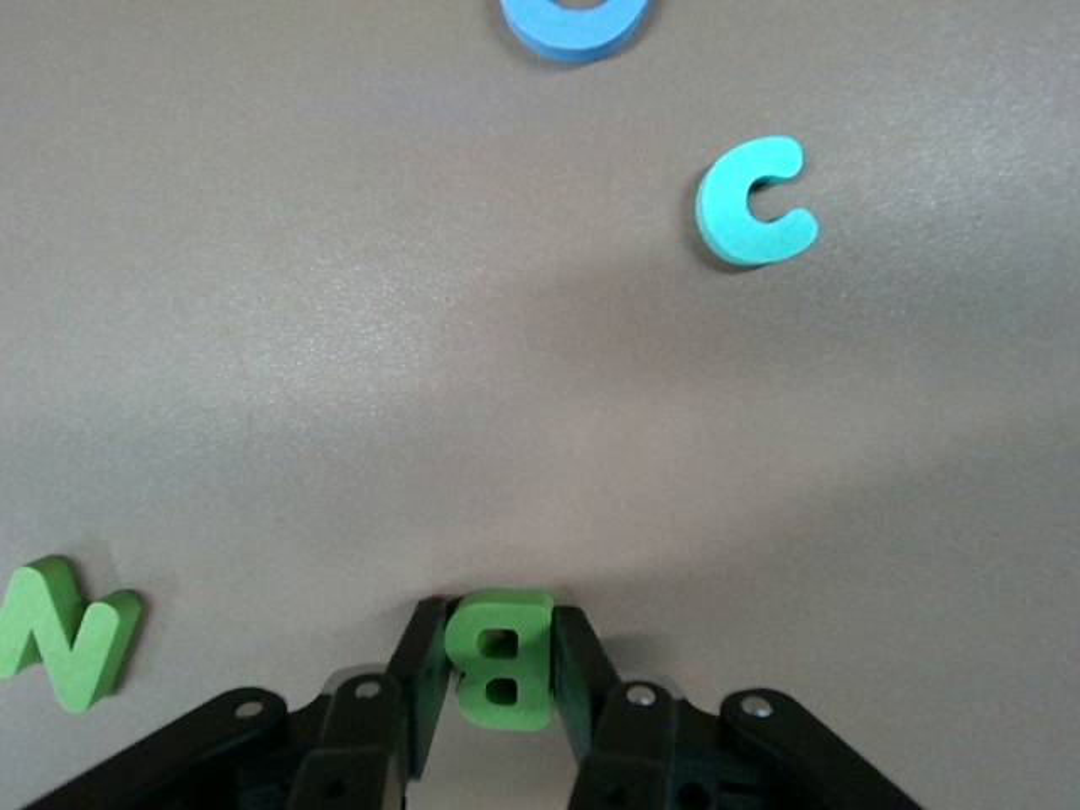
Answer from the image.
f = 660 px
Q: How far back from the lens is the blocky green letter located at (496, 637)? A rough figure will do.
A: Approximately 15cm.
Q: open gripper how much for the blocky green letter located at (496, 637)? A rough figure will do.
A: Approximately 2cm.
